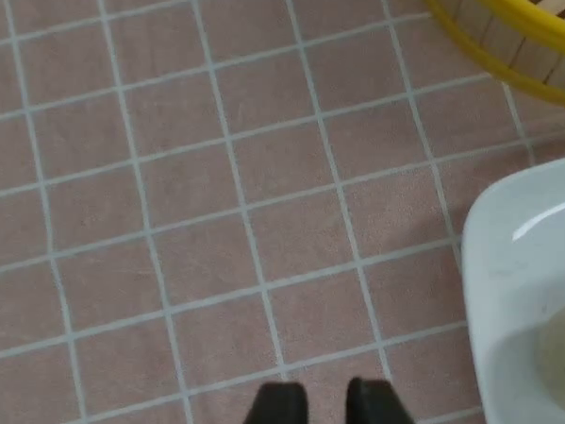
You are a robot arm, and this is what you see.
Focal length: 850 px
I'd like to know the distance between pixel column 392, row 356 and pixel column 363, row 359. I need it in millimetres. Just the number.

14

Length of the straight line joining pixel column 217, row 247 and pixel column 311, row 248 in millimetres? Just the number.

46

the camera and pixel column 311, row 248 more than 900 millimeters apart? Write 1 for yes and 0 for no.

0

